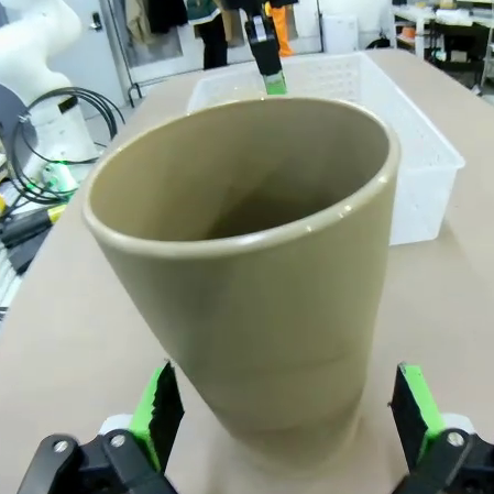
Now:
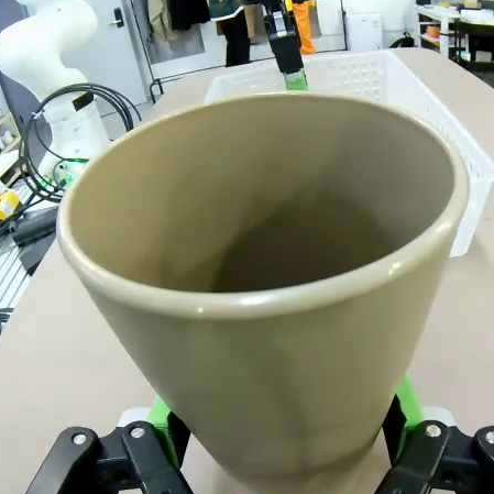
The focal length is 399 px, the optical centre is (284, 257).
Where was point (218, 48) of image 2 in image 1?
[196, 52]
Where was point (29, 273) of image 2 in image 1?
[18, 273]
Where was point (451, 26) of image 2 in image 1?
[427, 27]
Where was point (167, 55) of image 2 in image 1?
[146, 59]
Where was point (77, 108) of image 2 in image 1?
[62, 111]
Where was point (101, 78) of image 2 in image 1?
[84, 82]
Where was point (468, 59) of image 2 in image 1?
[443, 59]
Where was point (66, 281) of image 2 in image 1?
[62, 273]
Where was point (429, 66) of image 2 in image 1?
[403, 67]
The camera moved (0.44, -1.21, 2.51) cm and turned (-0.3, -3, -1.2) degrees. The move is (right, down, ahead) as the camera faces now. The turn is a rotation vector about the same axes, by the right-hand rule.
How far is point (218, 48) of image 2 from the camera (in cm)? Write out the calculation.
Same point in image 1: (196, 52)
Lens distortion: too large to triangulate
Depth ≈ 365.2 cm
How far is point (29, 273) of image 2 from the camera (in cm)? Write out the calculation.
Same point in image 1: (18, 273)
Lens distortion: too large to triangulate
Depth ≈ 58.3 cm
